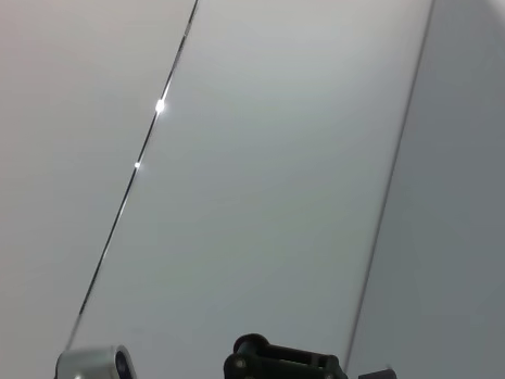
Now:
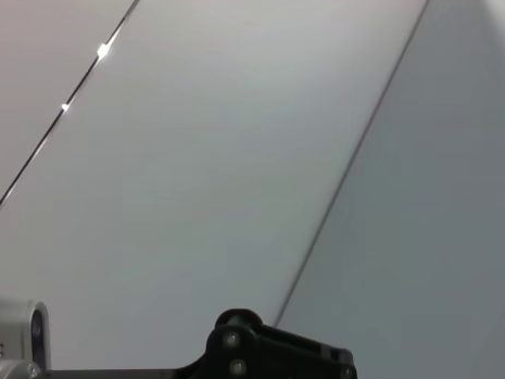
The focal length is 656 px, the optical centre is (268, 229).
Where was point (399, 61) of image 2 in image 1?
[417, 65]
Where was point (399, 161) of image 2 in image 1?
[433, 159]
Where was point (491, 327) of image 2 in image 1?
out of view
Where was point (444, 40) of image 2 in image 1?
[455, 36]
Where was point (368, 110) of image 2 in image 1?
[397, 117]
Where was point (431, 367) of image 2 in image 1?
[493, 346]
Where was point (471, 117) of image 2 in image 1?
[491, 105]
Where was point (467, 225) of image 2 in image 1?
[503, 208]
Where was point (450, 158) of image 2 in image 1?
[477, 147]
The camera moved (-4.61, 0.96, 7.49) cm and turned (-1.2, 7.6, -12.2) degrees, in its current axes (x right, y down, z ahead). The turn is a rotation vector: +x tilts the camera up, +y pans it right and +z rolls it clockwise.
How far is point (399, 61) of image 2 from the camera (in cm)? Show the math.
Same point in image 1: (417, 65)
Lens distortion: small
Corrected for the turn = (417, 65) rotated by (1.2, -7.6, 12.2) degrees = (361, 80)
Disparity in x = 361 − 399 = -38 px
Pixels from centre = 361 − 268 = 93 px
Depth = (focal length × move right − pixels from centre × move ahead) / disparity = (656 × (-4.61) − 93 × 7.49) / (-38) = (-3024.16 − 696.57) / (-38) = -3720.73 / (-38) = 97.9 cm
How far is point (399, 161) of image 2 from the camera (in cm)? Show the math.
Same point in image 1: (433, 159)
Lens distortion: small
Corrected for the turn = (433, 159) rotated by (1.2, -7.6, 12.2) degrees = (356, 174)
Disparity in x = 356 − 399 = -43 px
Pixels from centre = 356 − 268 = 88 px
Depth = (focal length × move right − pixels from centre × move ahead) / disparity = (656 × (-4.61) − 88 × 7.49) / (-43) = (-3024.16 − 659.12) / (-43) = -3683.28 / (-43) = 85.7 cm
